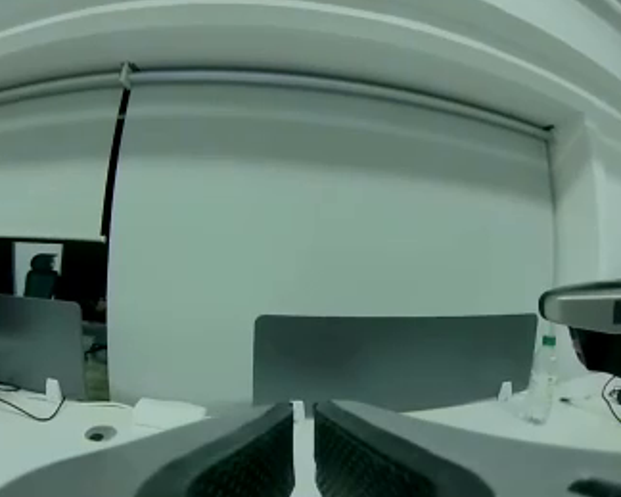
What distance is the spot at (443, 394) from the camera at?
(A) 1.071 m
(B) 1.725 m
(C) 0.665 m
C
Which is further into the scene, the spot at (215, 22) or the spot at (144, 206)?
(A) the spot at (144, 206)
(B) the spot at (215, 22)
A
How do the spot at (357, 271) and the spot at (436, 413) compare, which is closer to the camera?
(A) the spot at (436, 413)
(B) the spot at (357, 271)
A
